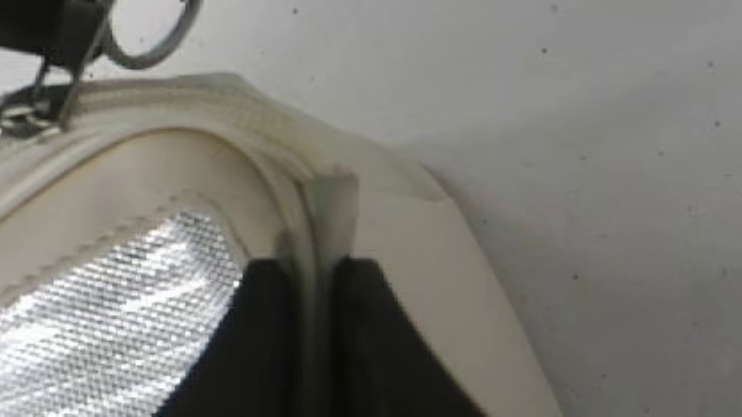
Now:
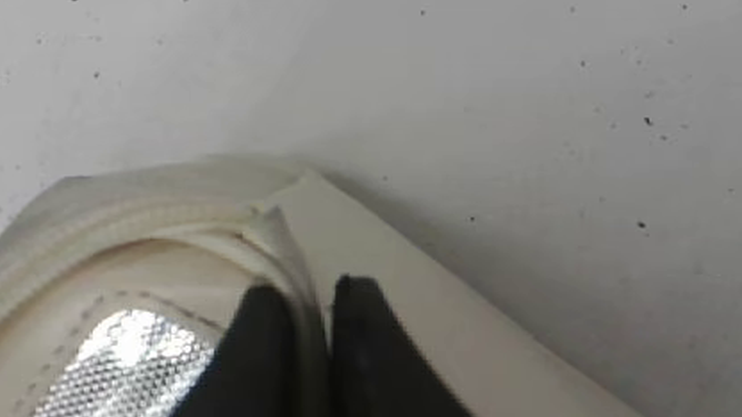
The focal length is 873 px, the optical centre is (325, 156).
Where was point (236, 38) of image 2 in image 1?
[355, 27]
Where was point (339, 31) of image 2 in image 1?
[470, 33]
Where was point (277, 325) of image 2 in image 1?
on the gripper
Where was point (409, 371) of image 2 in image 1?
on the gripper
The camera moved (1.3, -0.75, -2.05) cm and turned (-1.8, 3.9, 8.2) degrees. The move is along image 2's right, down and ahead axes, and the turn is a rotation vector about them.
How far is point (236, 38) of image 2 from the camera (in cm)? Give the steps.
In image 1: (355, 27)
Lens distortion: small
Without the rotation = (355, 27) rotated by (1.8, -3.9, -8.2) degrees = (275, 0)
Shift in x = 275 − 236 = 39 px
Pixels from centre = 275 − 325 = -50 px
Depth = (focal length × move right − pixels from centre × move ahead) / shift = (873 × 1.3 − (-50) × (-2.05)) / 39 = (1134.9 − 102.5) / 39 = 1032.4 / 39 = 26.5 cm
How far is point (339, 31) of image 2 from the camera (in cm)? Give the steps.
In image 1: (470, 33)
Lens distortion: small
Without the rotation = (470, 33) rotated by (1.8, -3.9, -8.2) degrees = (389, -9)
Shift in x = 389 − 339 = 50 px
Pixels from centre = 389 − 325 = 64 px
Depth = (focal length × move right − pixels from centre × move ahead) / shift = (873 × 1.3 − 64 × (-2.05)) / 50 = (1134.9 − (-131.2)) / 50 = 1266.1 / 50 = 25.3 cm
